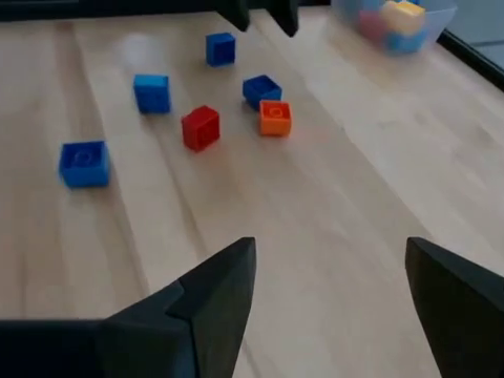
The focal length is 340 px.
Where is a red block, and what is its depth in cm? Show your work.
Pixel: (200, 122)
Endpoints: (199, 107), (202, 149)
Span in the image = sqrt((202 - 199)^2 + (149 - 107)^2) = 42 px
Actual span ≈ 3.9 cm
Distance = focal length * actual span / span in the image = 340 * 3.9 / 42 = 31.6 cm
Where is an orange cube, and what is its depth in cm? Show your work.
Pixel: (274, 109)
Endpoints: (260, 118), (290, 118)
Span in the image = 290 - 260 = 30 px
Actual span ≈ 3.2 cm
Distance = focal length * actual span / span in the image = 340 * 3.2 / 30 = 36.3 cm
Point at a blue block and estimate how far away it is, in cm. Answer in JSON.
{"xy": [83, 159], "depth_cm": 27.6}
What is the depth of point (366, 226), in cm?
30.4
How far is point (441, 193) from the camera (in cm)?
34.8
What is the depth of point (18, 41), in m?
0.39
